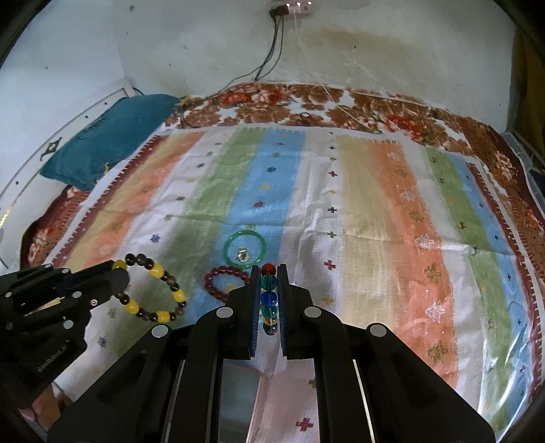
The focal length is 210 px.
[INFO] camera-to-spot at pixel (358, 61) distance: 60.4 cm.
[INFO] the spot at pixel (117, 330) depth value: 23.7 cm.
[INFO] depth at the spot at pixel (435, 323): 21.9 cm.
[INFO] the spot at pixel (391, 325) range from camera: 23.5 cm.
[INFO] lens-to-spot at pixel (119, 353) distance: 21.1 cm.
[INFO] camera-nearest of the spot at pixel (405, 235) and the spot at pixel (401, 115): The spot at pixel (405, 235).
